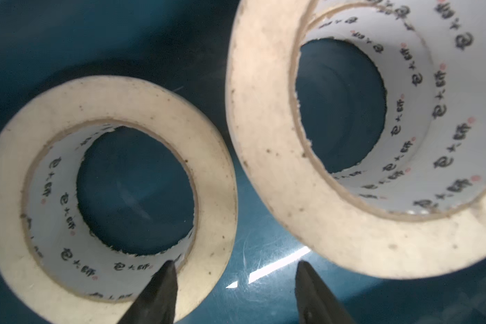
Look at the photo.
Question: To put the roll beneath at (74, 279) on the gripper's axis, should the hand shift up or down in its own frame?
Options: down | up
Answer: down

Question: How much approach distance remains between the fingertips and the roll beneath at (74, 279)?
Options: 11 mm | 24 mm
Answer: 11 mm

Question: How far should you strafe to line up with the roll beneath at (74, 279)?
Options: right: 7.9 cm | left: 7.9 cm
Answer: left: 7.9 cm

